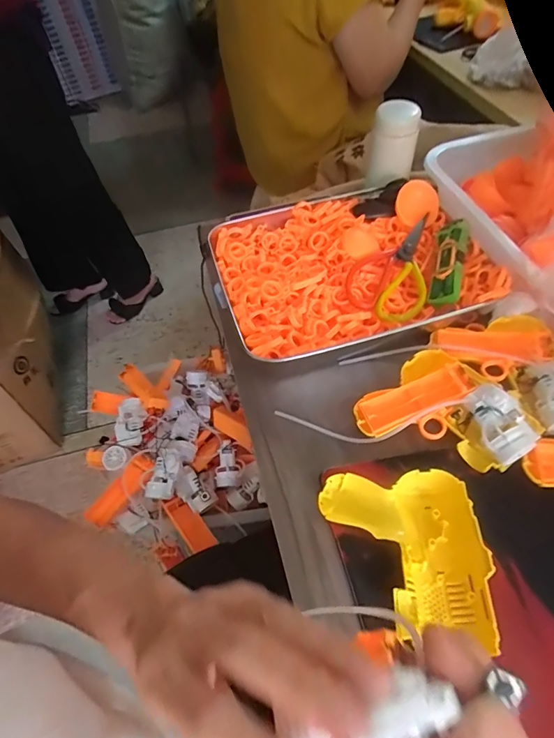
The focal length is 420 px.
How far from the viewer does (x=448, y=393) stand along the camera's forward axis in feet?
1.323

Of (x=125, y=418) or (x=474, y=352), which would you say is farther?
(x=125, y=418)

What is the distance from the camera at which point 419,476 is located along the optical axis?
1.182ft

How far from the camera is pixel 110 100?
228.7 centimetres

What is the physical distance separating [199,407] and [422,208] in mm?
424

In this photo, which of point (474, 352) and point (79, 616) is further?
point (474, 352)

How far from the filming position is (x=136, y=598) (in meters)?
0.256

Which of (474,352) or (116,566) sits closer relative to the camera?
(116,566)

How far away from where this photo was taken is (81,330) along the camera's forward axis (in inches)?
61.09

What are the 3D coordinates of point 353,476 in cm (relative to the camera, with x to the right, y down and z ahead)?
(6.7, 9.4, 36.7)

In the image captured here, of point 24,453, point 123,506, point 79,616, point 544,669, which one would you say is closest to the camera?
point 79,616

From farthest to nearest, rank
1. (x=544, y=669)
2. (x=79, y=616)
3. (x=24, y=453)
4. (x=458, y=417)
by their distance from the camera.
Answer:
(x=24, y=453)
(x=458, y=417)
(x=544, y=669)
(x=79, y=616)

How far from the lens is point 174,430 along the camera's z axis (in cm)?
62.5

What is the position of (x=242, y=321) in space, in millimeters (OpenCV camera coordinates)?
(-38, -52, 458)

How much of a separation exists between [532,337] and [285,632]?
0.396 m

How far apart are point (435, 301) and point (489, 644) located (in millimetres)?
312

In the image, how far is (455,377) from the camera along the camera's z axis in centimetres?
40.6

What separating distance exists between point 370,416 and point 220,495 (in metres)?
0.325

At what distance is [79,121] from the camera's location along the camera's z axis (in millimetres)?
2303

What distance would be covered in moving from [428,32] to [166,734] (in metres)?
1.446

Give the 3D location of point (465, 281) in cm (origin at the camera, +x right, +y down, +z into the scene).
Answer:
(21.5, -10.0, 47.8)

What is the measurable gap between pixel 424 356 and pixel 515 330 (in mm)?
104

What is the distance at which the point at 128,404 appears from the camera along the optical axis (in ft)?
2.051
